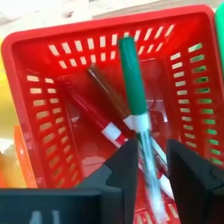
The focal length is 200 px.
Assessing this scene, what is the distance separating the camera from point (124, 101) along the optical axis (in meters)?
0.156

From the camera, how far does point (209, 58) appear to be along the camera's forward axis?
0.113 meters

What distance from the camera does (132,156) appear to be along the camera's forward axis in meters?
0.081

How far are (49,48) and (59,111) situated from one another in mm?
50

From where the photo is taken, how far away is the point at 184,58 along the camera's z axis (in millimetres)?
138

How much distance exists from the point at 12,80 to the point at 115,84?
0.245 ft

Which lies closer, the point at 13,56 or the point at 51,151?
the point at 13,56

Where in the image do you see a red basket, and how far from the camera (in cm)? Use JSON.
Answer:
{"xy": [36, 81], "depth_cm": 12.2}

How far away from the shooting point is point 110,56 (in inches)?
5.59

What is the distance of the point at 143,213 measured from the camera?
0.160 m

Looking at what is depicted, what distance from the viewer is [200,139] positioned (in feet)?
0.467

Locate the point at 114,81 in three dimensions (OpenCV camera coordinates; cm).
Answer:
(0.3, -2.3, 15.7)

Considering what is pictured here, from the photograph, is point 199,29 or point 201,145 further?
point 201,145

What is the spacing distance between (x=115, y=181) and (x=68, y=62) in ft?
0.319

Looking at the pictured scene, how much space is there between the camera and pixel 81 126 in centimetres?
16.0

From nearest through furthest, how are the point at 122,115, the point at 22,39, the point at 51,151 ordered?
the point at 22,39 → the point at 51,151 → the point at 122,115

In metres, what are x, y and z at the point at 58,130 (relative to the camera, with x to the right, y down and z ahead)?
(-0.035, 0.012, 0.140)

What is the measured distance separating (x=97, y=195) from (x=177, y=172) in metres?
0.058

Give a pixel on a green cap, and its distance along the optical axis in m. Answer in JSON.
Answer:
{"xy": [135, 87], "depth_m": 0.113}
